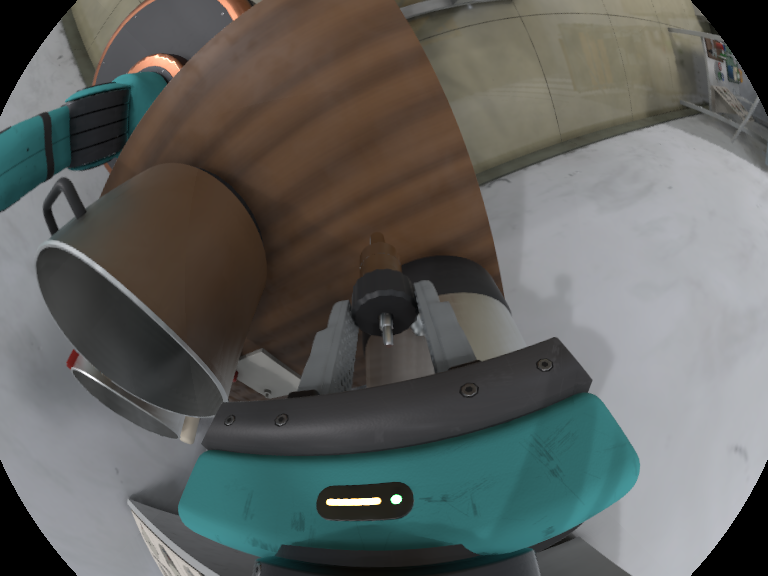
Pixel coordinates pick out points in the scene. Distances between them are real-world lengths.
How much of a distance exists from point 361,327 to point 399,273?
0.038 m

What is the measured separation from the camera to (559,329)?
39.1 cm

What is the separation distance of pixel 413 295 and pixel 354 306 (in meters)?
0.033

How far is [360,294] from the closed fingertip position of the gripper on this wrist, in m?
0.022

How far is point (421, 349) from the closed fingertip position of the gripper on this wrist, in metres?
0.085

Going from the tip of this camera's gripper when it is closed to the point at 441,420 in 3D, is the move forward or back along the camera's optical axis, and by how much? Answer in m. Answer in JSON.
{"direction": "back", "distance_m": 0.103}

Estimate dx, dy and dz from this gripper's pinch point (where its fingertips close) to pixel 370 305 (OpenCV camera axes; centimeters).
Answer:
(-0.8, -0.1, -1.8)

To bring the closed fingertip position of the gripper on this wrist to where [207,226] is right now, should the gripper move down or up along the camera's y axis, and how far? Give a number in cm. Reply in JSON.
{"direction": "up", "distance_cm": 5.9}

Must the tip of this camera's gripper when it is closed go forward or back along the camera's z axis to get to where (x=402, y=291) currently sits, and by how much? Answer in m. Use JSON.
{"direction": "back", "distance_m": 0.020}

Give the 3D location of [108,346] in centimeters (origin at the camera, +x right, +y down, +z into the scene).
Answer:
(-34.0, 7.2, 17.2)

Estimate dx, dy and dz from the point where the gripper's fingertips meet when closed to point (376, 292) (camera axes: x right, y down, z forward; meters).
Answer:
(-0.004, -0.008, -0.022)

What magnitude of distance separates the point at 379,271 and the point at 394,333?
1.52 inches

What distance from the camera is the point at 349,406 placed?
2.37 inches

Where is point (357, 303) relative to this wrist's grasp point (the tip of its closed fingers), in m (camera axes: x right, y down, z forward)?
(-0.015, -0.002, -0.018)

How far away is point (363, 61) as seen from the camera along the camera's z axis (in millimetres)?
158

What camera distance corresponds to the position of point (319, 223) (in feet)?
0.863

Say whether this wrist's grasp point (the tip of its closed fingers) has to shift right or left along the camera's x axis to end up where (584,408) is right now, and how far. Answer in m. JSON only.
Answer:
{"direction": "right", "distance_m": 0.041}

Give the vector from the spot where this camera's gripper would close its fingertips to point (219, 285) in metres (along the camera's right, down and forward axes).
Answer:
(-0.124, -0.012, 0.010)

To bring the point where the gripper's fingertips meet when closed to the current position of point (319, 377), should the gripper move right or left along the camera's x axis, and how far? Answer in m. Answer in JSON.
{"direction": "left", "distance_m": 0.025}

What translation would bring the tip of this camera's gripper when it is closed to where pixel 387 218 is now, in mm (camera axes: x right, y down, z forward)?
(3, -85, 114)
